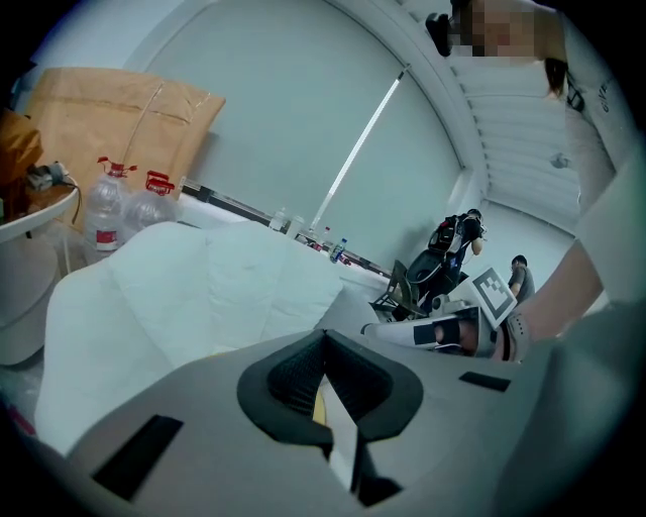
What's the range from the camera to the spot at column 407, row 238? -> 1906 mm
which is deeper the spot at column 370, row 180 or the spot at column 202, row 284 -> The spot at column 370, row 180
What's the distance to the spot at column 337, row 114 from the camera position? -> 955 mm
